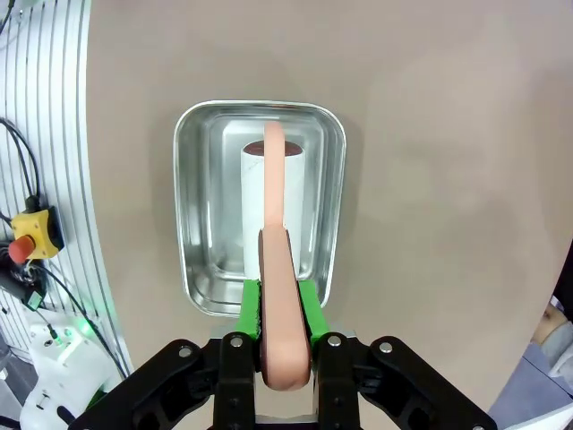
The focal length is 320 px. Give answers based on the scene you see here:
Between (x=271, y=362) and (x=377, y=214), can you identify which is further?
(x=377, y=214)

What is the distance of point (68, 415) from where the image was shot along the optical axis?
16.33 inches

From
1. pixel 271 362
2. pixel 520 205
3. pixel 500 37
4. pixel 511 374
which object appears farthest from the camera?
pixel 511 374

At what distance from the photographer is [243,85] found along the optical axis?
0.266 metres

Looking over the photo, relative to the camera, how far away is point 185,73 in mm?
261

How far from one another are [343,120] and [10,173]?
22.79 inches

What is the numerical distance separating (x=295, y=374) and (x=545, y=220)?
374 millimetres

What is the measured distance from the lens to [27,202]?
427 millimetres

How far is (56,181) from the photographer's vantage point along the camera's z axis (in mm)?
446

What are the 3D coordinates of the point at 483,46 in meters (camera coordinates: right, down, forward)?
(0.191, -0.170, 0.244)

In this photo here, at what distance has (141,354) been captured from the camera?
0.377m

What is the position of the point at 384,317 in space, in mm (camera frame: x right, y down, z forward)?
(111, 111, 350)

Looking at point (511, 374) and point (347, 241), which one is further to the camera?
point (511, 374)

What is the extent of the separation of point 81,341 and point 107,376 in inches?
3.85

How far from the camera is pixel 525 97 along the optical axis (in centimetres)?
25.9

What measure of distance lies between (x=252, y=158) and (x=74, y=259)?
476mm

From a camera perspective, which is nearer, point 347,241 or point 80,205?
point 347,241

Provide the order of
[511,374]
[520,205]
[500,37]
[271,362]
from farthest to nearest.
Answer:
[511,374] > [520,205] > [500,37] > [271,362]

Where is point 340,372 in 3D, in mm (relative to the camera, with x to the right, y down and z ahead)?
(17, 47, 94)

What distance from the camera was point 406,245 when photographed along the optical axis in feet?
1.045

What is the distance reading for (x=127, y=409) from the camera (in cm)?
7.3

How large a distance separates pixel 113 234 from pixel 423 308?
0.359 meters

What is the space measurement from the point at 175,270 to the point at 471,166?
325mm
